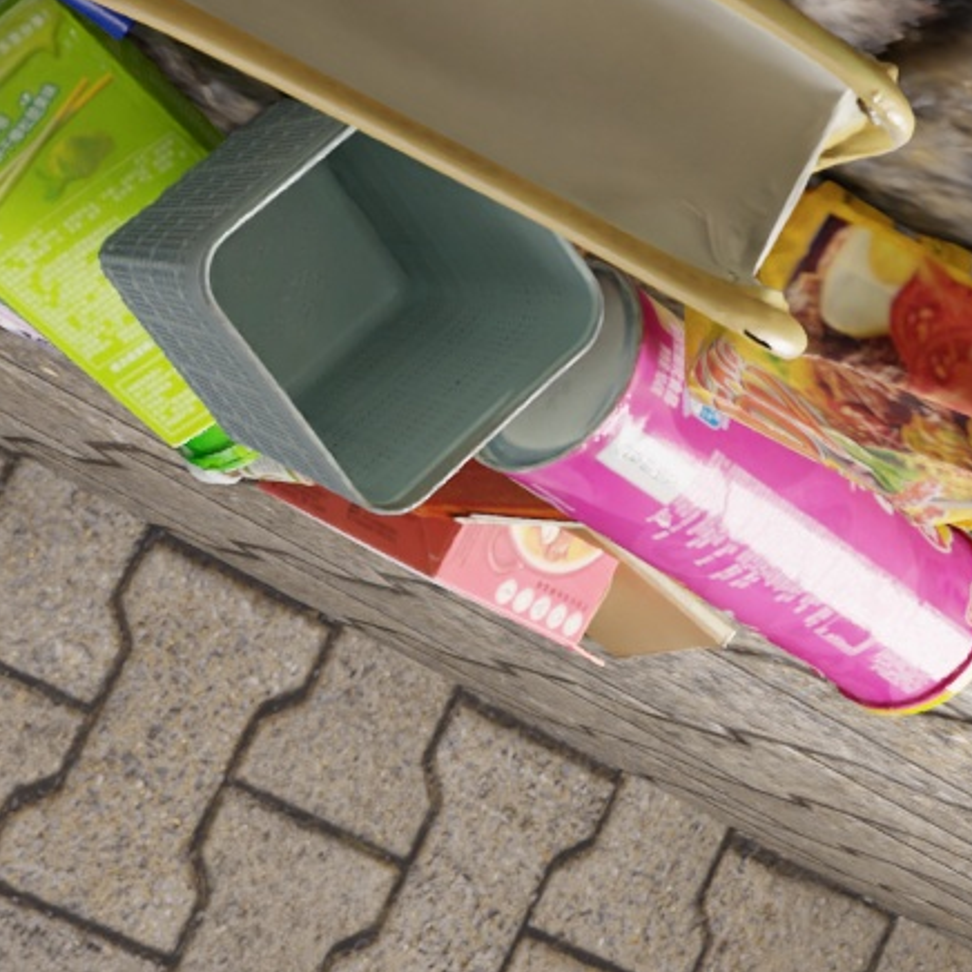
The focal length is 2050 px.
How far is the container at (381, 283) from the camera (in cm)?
57.0
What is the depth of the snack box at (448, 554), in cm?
85.7
